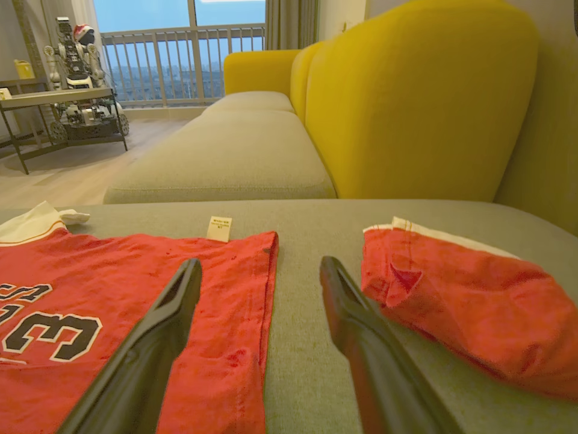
Question: If I'm looking through this camera, how far away is the surface at column 186, row 59? Tell me briefly.
Answer: 350.6 cm or so.

Question: What's the distance between the surface at column 162, row 206 and the surface at column 377, row 112? Tell me briefly.
Answer: That's roughly 42.6 cm.

Question: Give the 3D distance separating the surface at column 68, row 287 and the surface at column 193, row 81. Tell me briefly.
Answer: I get 390.4 cm.

Question: How far off is the surface at column 377, row 112 from whoever took this picture? Tell me briefly.
Answer: 58.0 cm.

Question: what depth is the surface at column 162, row 206 at
Tell me briefly.
Answer: About 46.1 cm from the camera.

Question: checking depth order, the surface at column 24, row 343 or the surface at column 193, row 81 nearer the camera? Tell me briefly.
Answer: The surface at column 24, row 343, by the look of it.

Question: What's the depth of the surface at column 68, row 287 in this frame? Tell me briefly.
Answer: About 27.1 cm from the camera.

Question: I want to know how far the surface at column 223, row 144 is from the camera. Tell me briefly.
Answer: I'd estimate 89.0 cm.

